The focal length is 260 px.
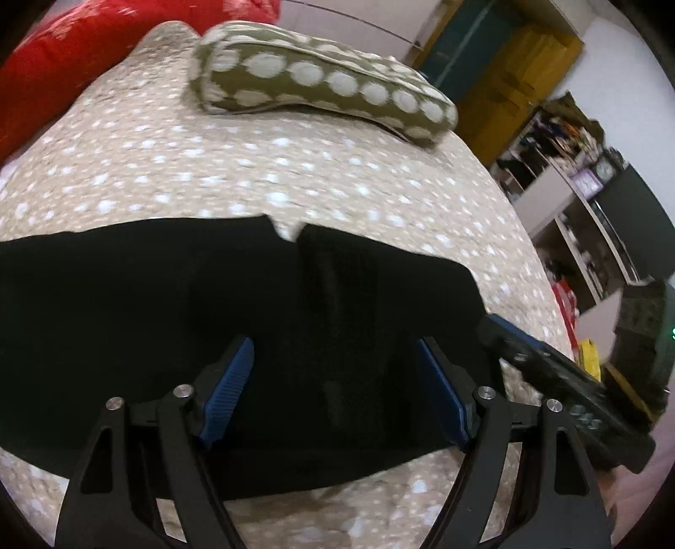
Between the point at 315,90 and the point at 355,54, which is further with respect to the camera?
the point at 355,54

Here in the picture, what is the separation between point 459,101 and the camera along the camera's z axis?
2460 millimetres

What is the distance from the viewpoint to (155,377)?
0.311 feet

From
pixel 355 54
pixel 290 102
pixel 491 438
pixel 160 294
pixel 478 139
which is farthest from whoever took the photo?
pixel 478 139

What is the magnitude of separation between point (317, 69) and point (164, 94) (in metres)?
0.219

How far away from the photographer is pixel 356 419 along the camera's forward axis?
0.124 m

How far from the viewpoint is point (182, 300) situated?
0.394 feet

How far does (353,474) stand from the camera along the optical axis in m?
0.105

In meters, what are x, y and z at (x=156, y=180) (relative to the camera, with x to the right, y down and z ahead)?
(-0.144, -0.078, 0.165)

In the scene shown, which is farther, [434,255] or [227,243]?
[434,255]

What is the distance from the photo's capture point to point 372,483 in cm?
11.3

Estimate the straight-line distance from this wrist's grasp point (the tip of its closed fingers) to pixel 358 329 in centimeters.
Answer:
2.6

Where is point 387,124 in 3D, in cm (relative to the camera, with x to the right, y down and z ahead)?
(8.0, -22.9, 33.8)

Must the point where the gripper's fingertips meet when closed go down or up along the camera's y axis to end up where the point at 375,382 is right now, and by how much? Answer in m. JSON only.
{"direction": "down", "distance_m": 0.026}

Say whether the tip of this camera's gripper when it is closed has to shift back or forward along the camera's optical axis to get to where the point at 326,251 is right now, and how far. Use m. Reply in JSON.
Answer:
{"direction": "forward", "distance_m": 0.034}

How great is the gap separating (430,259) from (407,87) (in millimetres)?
271

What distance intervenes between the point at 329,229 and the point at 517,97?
9.399 feet

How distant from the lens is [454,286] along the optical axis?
0.663 ft

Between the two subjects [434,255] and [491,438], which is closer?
[491,438]

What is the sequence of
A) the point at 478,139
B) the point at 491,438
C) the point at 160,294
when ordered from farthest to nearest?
the point at 478,139 → the point at 160,294 → the point at 491,438

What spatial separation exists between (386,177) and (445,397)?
0.836 feet

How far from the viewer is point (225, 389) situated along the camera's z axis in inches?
3.07

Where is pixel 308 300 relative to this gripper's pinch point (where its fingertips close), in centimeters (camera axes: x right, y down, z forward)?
(-1.4, -2.2, 1.6)

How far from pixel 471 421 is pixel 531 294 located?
1.035 feet

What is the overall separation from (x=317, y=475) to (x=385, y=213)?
217 millimetres

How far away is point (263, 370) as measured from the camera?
121 millimetres

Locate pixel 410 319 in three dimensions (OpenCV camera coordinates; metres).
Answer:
(0.052, 0.028, 0.169)
